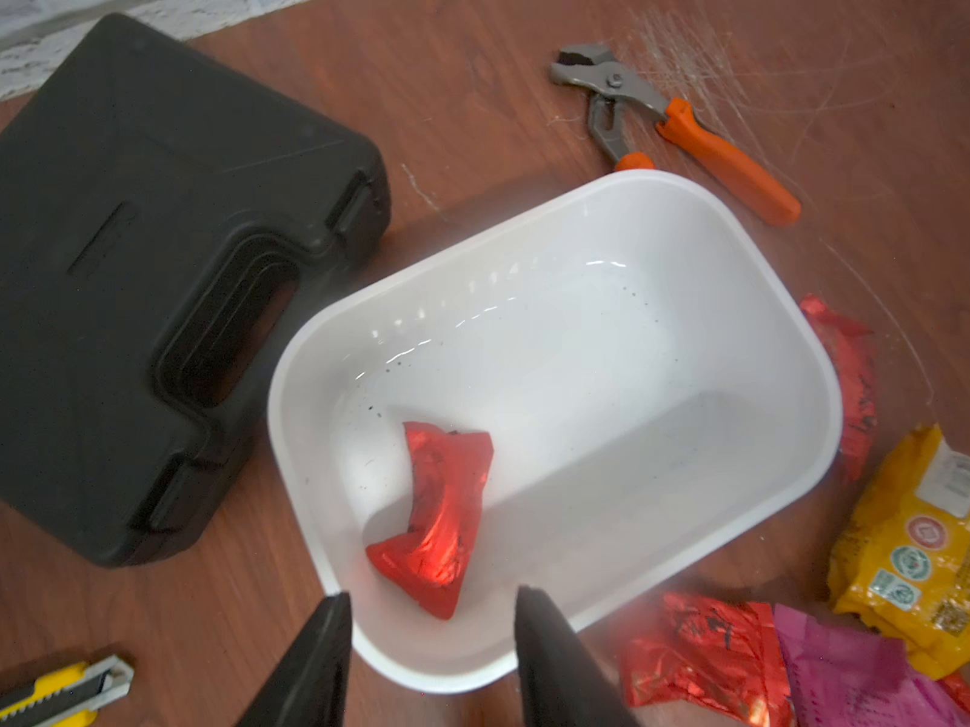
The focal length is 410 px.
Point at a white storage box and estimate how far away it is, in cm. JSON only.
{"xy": [652, 391], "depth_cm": 25.0}
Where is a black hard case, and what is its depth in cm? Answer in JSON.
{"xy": [102, 284], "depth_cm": 20.1}
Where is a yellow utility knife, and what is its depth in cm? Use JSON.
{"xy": [51, 691], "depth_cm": 20.8}
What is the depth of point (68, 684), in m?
0.21
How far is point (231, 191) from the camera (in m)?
0.21
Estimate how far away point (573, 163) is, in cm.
29.4
